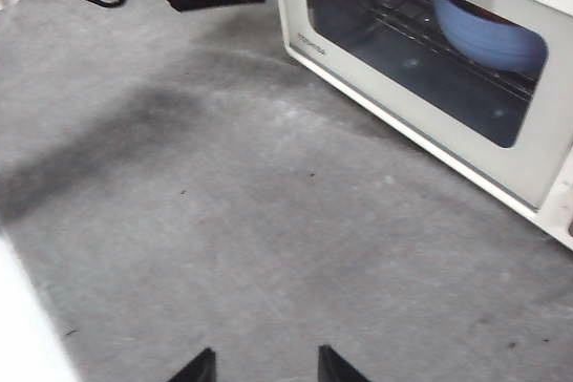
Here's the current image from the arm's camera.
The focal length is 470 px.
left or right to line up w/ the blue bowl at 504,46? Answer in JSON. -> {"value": "right"}
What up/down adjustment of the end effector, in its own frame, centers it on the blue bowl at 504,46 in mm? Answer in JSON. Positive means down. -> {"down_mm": -83}
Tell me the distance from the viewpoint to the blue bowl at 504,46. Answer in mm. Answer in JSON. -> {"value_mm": 287}
